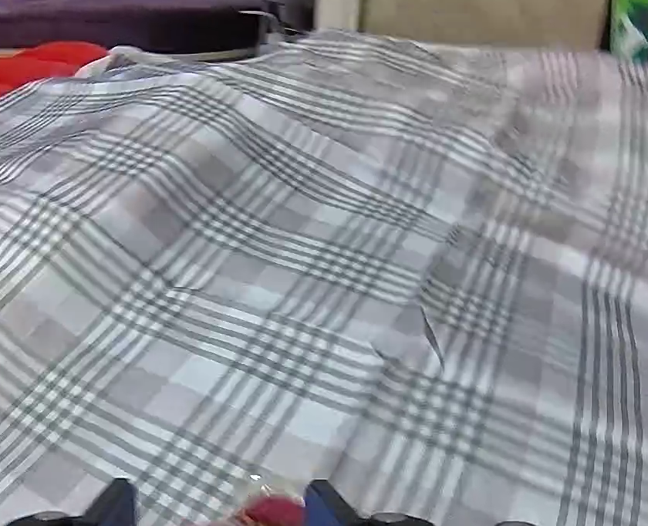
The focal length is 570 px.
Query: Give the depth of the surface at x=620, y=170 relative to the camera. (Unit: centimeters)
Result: 44.6 centimeters
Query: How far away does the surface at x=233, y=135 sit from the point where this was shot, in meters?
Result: 0.471 meters
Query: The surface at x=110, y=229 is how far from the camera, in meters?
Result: 0.366 meters
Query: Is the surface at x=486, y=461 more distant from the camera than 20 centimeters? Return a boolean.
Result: True
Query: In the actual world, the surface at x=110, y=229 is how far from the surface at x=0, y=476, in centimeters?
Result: 18.2 centimeters
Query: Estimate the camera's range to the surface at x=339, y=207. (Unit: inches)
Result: 17.9 inches
